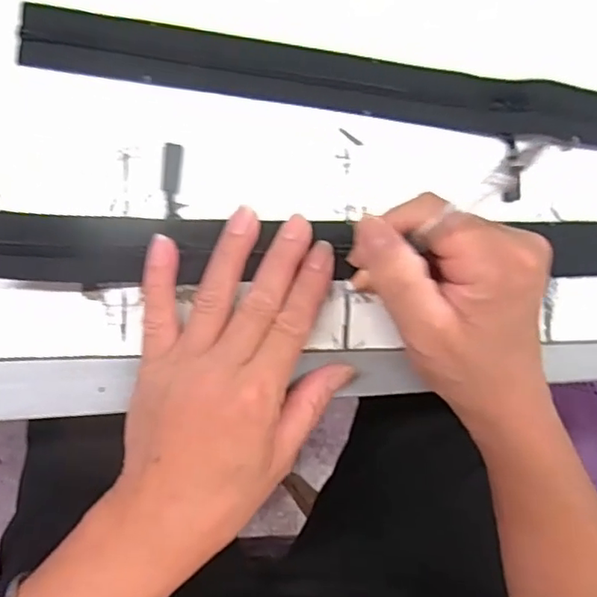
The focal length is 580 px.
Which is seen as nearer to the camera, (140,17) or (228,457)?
(228,457)

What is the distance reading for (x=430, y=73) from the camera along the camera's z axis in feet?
1.072

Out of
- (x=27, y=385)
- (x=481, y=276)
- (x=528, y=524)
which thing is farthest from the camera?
(x=528, y=524)

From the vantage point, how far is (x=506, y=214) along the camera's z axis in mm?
332

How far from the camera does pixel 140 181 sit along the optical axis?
29.2 cm

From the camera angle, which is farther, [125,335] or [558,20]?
[558,20]

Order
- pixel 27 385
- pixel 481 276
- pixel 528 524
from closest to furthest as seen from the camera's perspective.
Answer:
pixel 481 276 → pixel 27 385 → pixel 528 524

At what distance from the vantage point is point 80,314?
0.283 m

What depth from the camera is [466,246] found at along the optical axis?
0.251 metres

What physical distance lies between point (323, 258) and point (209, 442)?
0.108 metres

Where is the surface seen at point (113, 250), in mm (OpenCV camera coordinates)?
(-95, -24, 291)

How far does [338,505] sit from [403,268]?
0.285 metres

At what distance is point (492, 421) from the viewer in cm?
28.2

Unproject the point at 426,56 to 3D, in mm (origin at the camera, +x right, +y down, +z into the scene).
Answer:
(65, -126, 323)

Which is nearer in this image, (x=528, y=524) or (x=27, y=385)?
(x=27, y=385)

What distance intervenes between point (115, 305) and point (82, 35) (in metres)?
0.136

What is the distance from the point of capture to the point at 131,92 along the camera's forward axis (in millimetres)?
292

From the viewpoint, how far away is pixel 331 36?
31.4 centimetres

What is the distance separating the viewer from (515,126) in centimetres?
33.1

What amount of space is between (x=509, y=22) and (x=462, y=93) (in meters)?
0.045

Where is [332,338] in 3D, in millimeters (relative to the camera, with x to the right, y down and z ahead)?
(17, 21, 309)

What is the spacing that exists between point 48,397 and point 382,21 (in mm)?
258

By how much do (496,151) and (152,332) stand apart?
0.681 ft
